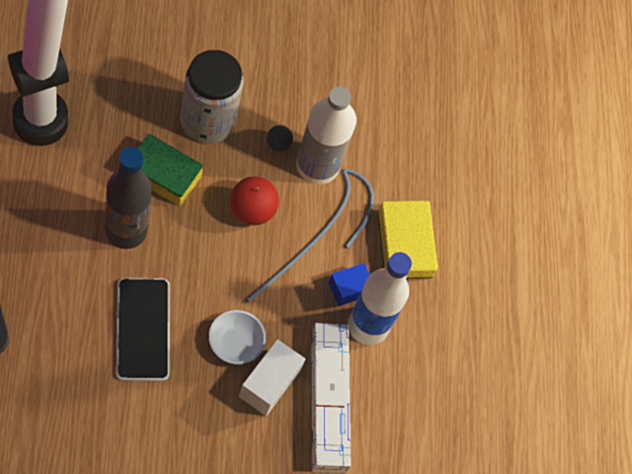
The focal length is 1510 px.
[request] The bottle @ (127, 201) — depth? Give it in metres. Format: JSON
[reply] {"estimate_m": 1.99}
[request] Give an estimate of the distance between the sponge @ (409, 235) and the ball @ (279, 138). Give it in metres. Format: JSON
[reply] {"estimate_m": 0.24}
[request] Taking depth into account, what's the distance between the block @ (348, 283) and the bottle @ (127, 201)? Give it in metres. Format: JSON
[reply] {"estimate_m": 0.34}
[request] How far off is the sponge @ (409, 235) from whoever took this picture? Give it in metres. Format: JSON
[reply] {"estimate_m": 2.16}
